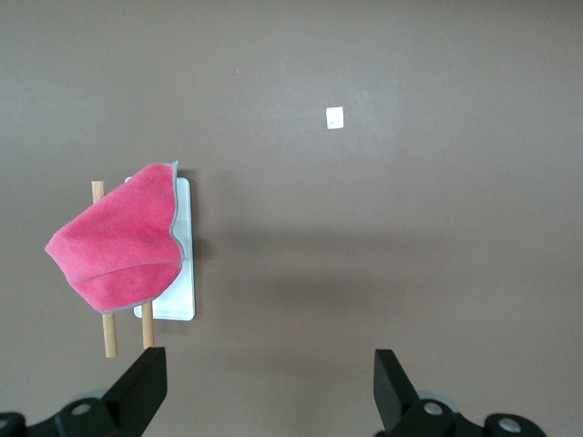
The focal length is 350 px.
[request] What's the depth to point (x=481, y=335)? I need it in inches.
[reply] ~21.9 in
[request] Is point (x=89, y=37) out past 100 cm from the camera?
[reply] no
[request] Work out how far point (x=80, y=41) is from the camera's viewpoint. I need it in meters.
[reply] ~0.544 m
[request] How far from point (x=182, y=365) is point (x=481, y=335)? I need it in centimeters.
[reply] ~50.3 cm
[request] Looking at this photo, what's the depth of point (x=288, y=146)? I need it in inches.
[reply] ~21.2 in
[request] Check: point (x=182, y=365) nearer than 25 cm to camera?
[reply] no
